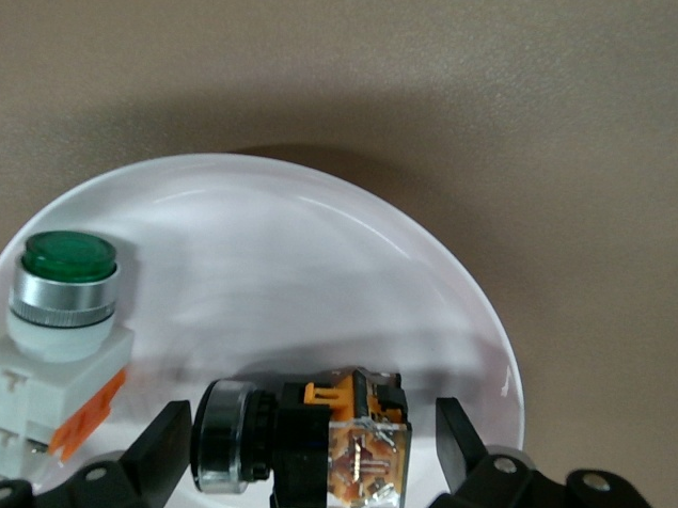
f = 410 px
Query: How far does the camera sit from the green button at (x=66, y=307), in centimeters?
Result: Approx. 11.6cm
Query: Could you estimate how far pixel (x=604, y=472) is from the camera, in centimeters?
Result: Approx. 9.6cm
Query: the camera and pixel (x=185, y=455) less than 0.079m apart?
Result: No
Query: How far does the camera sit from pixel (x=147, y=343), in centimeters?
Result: Approx. 15.0cm
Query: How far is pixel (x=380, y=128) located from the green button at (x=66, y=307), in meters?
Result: Approx. 0.104m
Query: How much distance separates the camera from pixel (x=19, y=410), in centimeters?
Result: Approx. 11.8cm
